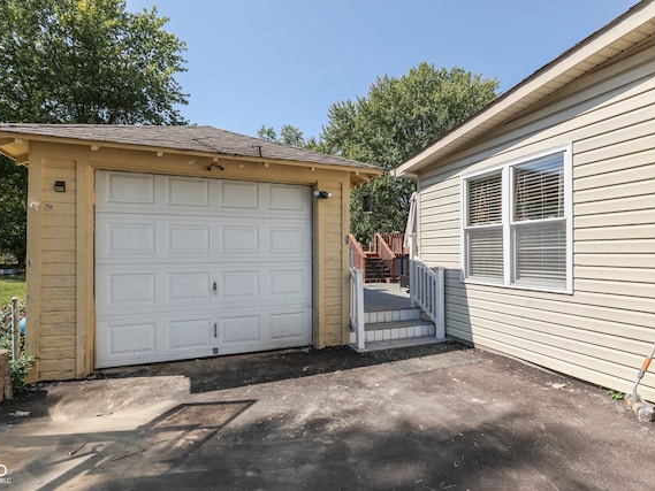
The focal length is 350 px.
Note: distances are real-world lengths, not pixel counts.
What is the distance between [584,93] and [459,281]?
291 cm

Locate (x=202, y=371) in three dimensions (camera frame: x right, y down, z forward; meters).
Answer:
(-1.53, 1.55, 4.29)

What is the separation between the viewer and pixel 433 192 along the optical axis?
6.05 meters

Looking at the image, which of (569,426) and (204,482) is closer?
(204,482)

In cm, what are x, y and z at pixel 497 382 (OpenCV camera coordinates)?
(192, 154, 384)

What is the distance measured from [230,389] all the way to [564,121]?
4.79m

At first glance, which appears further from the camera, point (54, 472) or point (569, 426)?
point (569, 426)

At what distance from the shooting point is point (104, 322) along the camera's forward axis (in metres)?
4.33

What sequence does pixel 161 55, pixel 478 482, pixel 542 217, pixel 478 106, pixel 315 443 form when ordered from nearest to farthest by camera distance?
1. pixel 478 482
2. pixel 315 443
3. pixel 542 217
4. pixel 161 55
5. pixel 478 106

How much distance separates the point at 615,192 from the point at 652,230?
49cm

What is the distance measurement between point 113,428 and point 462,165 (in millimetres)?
5368

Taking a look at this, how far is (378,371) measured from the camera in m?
4.25

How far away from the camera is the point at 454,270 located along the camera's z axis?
5.58 metres

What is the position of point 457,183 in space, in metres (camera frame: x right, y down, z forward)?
(2.07, -0.99, 5.45)

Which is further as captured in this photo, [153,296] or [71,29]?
[71,29]

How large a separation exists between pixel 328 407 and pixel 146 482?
5.18 feet

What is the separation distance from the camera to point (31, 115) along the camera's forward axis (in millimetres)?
13140

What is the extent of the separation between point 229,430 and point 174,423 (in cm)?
52

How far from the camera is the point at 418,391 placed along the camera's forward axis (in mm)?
3642

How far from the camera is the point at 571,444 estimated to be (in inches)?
100

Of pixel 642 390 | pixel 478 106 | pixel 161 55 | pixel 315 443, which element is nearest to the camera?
pixel 315 443

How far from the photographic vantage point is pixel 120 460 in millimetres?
2450

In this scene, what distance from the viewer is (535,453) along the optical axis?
244cm
